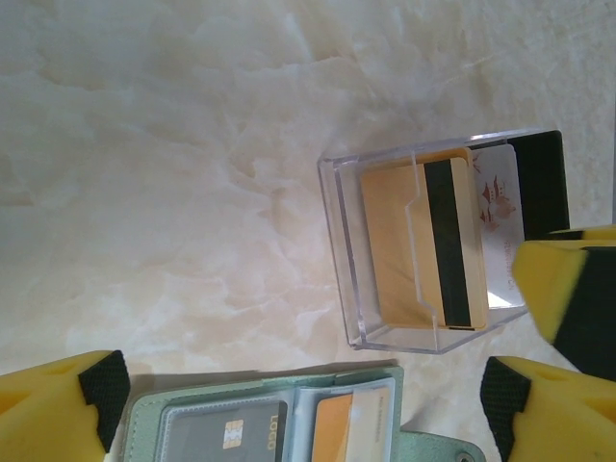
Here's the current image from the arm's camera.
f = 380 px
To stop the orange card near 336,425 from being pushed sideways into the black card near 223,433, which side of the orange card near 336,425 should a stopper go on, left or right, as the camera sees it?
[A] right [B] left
[B] left
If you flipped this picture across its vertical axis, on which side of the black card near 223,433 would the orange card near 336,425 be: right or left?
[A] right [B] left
[B] left
